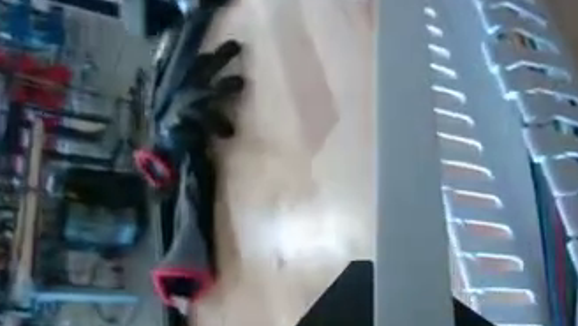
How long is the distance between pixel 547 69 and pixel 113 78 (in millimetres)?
4269

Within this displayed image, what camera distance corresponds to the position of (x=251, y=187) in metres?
0.52

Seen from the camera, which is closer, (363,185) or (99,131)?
(363,185)

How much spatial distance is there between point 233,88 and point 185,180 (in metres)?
0.11

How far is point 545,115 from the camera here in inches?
7.75

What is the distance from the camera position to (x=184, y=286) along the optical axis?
0.56m

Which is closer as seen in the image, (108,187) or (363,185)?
(363,185)

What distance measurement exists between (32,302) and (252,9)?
352.0cm

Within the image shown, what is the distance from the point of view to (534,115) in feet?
0.64

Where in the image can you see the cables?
(564,254)

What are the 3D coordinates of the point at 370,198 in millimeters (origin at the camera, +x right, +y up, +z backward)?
(51, -22, -350)

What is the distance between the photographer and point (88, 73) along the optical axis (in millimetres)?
4165

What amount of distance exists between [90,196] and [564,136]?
395.2 centimetres

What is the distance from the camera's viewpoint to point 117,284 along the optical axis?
13.022 ft

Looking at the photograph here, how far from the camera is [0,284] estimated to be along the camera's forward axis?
12.053ft

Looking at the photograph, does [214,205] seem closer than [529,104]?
No

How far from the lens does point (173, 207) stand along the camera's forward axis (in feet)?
2.22

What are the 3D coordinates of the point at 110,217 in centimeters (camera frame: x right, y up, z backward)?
(-119.6, -37.1, -391.7)
